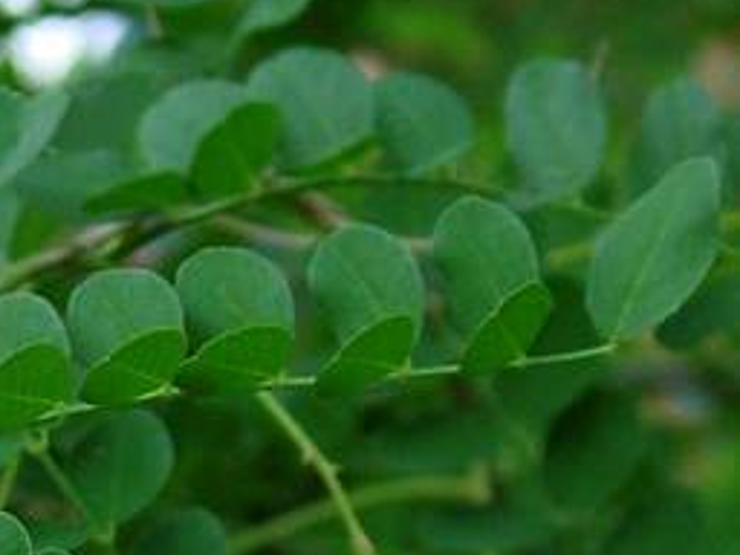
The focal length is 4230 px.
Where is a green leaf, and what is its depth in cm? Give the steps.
Location: (657, 252)
Endpoints: (602, 333), (715, 163)
Size in pixels = √((715 - 602)² + (333 - 163)²) = 204 px
Actual size ≈ 2.9 cm
Depth = focal length × actual size / size in pixels = 4230 × 2.9 / 204 = 60.1 cm
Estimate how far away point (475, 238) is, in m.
0.60
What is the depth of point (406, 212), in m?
0.68
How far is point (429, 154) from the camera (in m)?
0.66
